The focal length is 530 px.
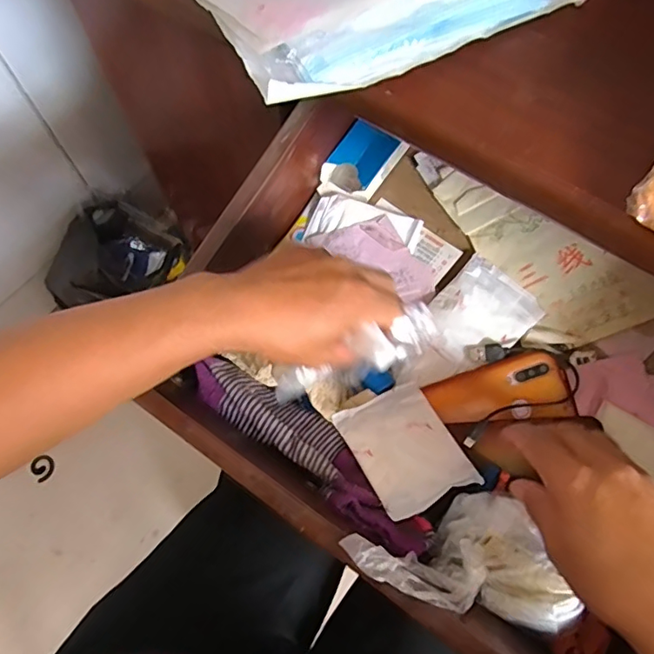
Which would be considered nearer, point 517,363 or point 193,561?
point 517,363

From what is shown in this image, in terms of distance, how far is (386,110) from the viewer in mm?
311

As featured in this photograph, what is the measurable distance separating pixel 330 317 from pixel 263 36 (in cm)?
15.7

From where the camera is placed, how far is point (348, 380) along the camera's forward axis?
0.386m

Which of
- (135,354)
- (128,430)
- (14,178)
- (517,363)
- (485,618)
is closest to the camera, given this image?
(135,354)

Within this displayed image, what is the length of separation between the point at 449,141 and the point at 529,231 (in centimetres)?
16.7

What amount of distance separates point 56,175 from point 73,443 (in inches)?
18.19

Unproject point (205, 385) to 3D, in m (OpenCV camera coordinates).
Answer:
(-0.092, 0.045, 0.401)

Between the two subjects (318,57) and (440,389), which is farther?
(440,389)

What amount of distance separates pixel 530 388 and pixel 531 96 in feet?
0.684

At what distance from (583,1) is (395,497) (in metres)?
0.340

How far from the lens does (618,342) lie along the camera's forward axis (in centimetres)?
40.9

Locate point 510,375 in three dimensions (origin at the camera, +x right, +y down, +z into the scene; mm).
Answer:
(142, 37, 408)

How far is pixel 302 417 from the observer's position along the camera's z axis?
1.313ft

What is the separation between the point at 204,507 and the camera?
0.501 m

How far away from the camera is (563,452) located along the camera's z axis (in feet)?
0.993

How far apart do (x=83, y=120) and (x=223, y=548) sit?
682 mm

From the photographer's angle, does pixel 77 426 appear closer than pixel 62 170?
Yes

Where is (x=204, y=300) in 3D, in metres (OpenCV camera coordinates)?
(-0.067, -0.014, 0.287)

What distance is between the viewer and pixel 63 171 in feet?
2.760

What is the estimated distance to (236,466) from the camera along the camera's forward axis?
13.03 inches

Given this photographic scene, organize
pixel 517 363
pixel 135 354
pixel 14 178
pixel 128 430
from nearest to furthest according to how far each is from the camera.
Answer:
pixel 135 354 < pixel 517 363 < pixel 14 178 < pixel 128 430

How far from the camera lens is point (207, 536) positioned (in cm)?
47.6
